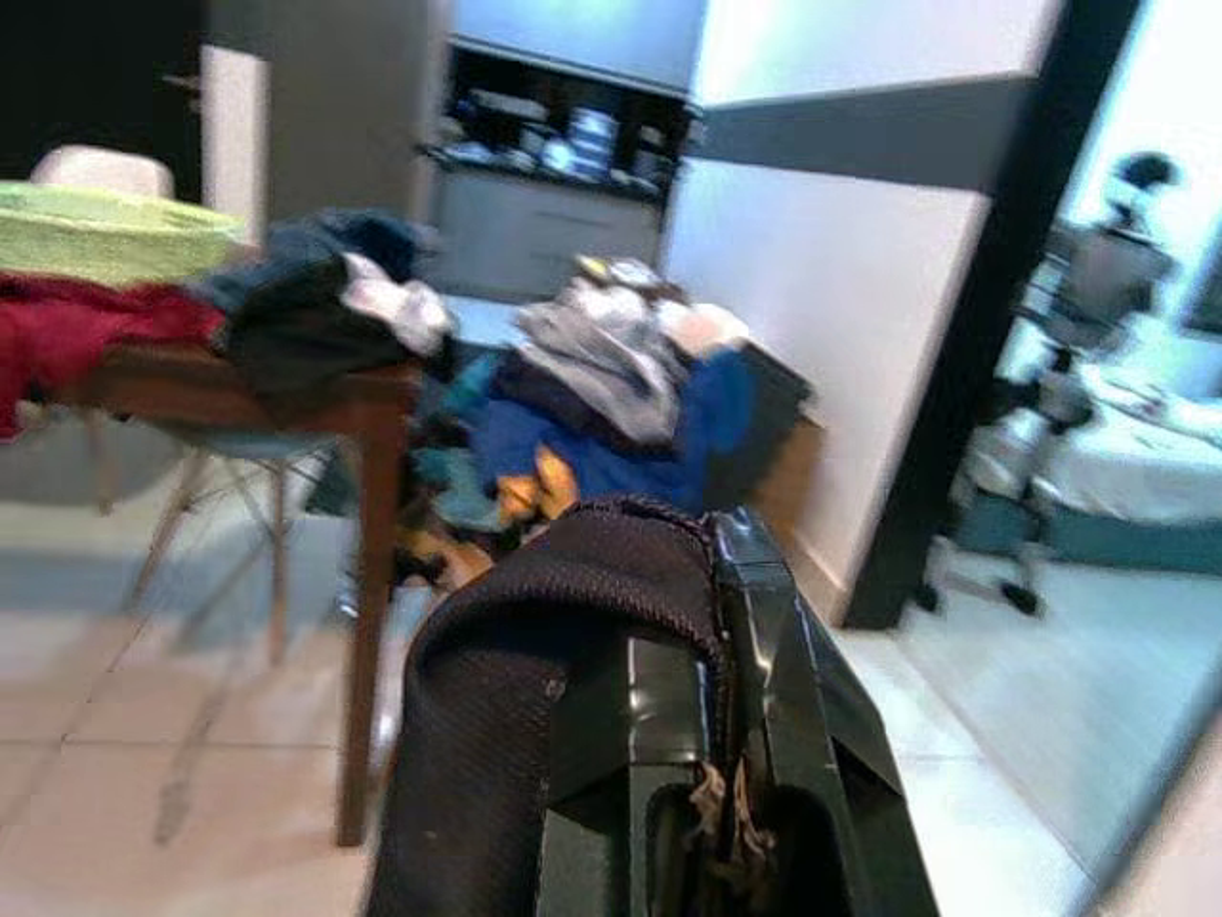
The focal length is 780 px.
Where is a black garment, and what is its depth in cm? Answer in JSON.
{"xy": [520, 381], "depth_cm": 89.0}
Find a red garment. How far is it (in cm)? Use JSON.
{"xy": [62, 323], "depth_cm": 69.4}
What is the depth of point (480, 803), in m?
0.089
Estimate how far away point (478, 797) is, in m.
0.091
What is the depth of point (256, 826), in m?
0.957
